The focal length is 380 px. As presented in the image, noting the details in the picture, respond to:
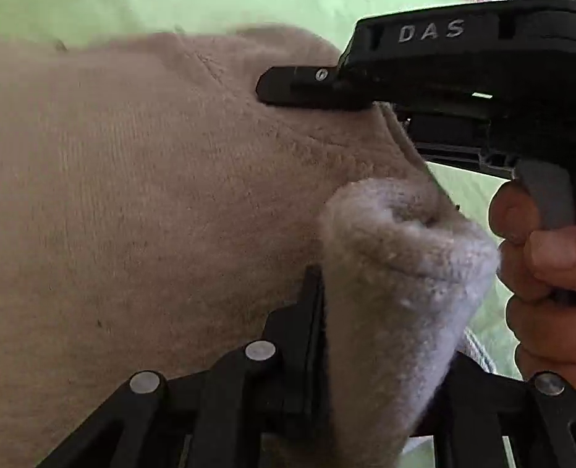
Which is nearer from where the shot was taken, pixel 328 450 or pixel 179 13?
pixel 328 450

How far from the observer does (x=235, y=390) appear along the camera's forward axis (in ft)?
0.24

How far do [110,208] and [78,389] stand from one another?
0.08m

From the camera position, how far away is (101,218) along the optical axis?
0.15 m

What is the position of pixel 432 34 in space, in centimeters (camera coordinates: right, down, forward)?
(3.4, -4.7, 7.7)

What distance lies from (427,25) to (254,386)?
3.68 inches

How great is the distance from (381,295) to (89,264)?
123 mm

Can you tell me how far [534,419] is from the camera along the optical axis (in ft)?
0.19

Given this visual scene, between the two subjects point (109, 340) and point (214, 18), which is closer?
point (109, 340)

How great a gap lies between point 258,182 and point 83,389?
4.13 inches

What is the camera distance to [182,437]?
0.249 ft

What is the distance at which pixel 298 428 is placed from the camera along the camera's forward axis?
7.4 cm

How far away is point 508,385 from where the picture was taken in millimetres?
71

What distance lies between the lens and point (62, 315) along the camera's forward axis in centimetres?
13.1

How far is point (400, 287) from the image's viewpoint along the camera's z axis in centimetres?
6.7

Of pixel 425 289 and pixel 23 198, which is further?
pixel 23 198

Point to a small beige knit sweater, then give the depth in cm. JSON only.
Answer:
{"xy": [107, 235], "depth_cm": 14.7}

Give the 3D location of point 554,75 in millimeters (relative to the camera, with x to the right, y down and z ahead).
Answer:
(60, -35, 66)
